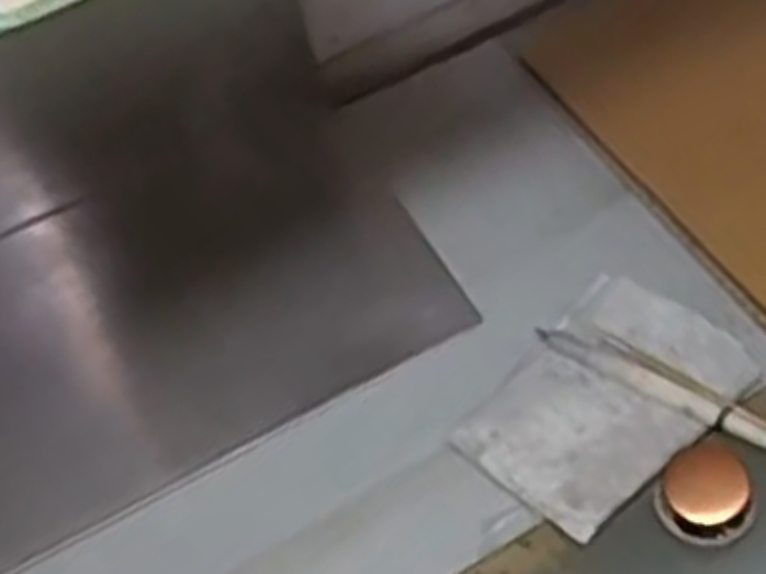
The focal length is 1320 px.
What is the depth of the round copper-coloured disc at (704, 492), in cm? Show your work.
Edge pixels: (708, 438), (708, 546)
True size ≈ 4.2 cm
Size in pixels = 546 - 438 = 108 px
Distance from the camera = focal length * true size / size in pixels = 1320 * 4.2 / 108 = 51.3 cm
